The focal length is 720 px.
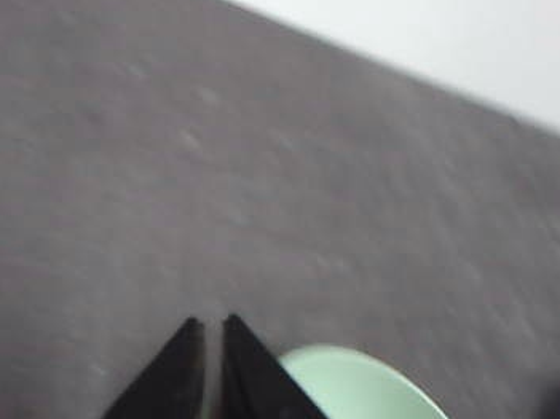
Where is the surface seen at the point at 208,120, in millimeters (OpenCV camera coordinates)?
(-59, -73, 588)

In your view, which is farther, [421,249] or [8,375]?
[421,249]

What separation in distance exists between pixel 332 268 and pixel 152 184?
145mm

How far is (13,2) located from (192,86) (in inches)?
6.36

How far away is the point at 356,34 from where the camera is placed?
821 millimetres

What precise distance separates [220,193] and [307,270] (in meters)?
0.083

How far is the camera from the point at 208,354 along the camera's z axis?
42.3cm

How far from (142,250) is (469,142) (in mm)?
467

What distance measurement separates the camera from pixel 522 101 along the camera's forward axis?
0.916m

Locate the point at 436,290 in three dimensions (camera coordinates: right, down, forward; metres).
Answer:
(0.120, 0.063, 0.581)

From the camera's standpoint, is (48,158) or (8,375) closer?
(8,375)

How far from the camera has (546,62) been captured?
0.881 m

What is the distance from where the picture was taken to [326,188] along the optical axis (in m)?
0.604

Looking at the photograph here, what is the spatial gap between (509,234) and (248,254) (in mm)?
309

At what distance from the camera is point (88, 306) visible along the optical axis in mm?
403

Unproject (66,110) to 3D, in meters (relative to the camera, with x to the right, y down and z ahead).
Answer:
(-0.154, -0.071, 0.508)

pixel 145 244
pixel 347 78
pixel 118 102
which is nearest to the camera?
pixel 145 244

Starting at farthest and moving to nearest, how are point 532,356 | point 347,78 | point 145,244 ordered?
point 347,78, point 532,356, point 145,244

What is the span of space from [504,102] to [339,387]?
60.4cm

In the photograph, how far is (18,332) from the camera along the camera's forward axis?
36.9cm

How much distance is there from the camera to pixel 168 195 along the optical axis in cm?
49.9

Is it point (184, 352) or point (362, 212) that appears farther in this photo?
point (362, 212)

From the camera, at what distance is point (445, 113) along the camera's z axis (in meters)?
0.825
